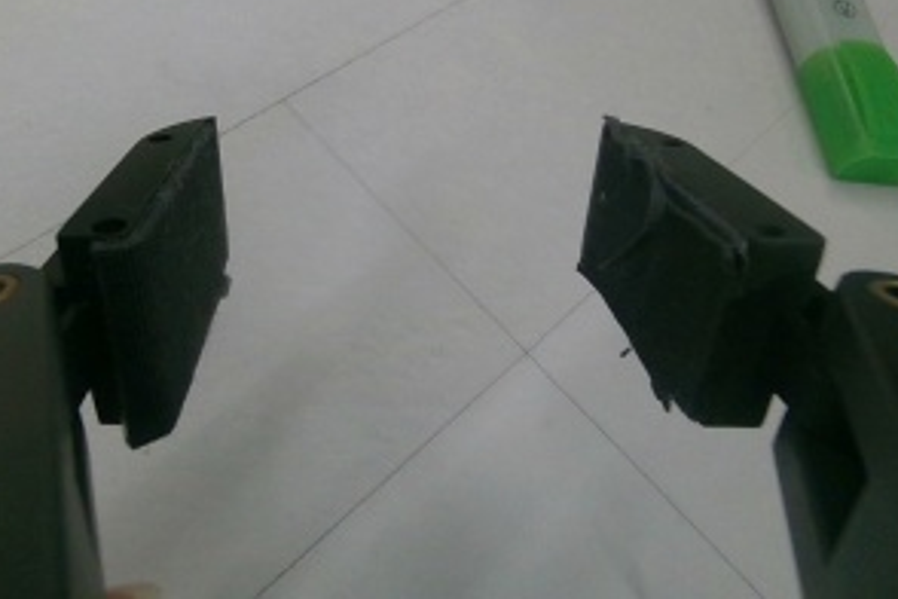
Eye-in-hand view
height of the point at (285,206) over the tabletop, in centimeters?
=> About 0.0 centimeters.
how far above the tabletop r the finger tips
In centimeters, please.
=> About 5.1 centimeters.
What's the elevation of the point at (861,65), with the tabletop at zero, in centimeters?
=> About 1.5 centimeters.
